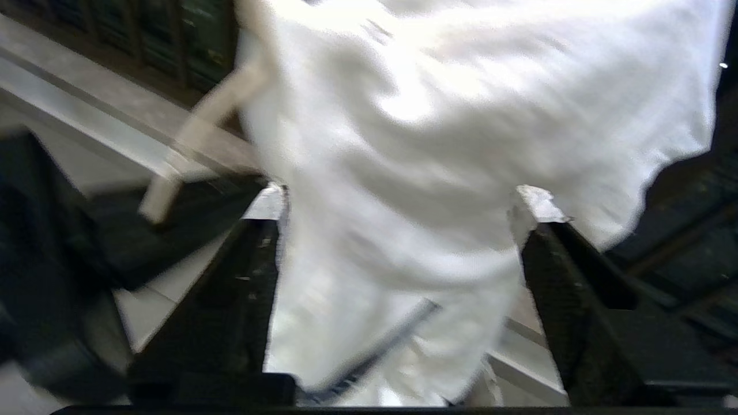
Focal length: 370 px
the surface at (70, 65) observed depth - 95.9 centimeters.
range the surface at (70, 65) to the surface at (74, 67) - 1.1 centimeters.
the surface at (115, 89) depth - 94.6 centimeters.
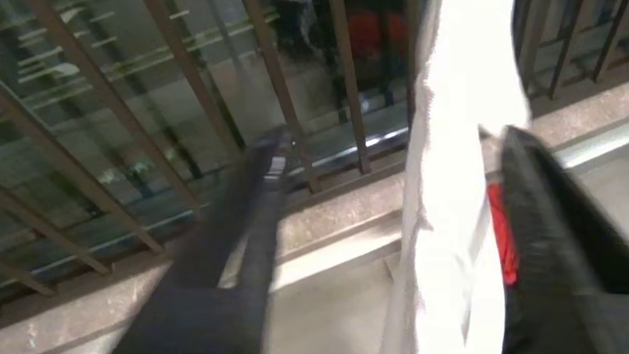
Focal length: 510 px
the surface at (12, 341) observed depth - 116.9 centimeters.
range the surface at (114, 103) to the surface at (1, 93) - 15.1 centimeters.
the surface at (1, 93) depth - 72.5 centimeters.
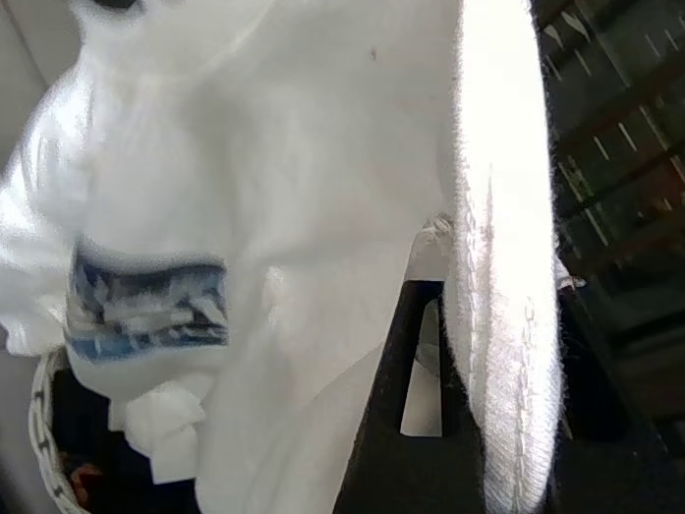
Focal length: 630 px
the surface at (40, 6) observed depth - 110.1 centimeters.
range the surface at (57, 369) to the surface at (68, 513) - 12.4 centimeters.
the surface at (89, 509) depth - 58.0 centimeters.
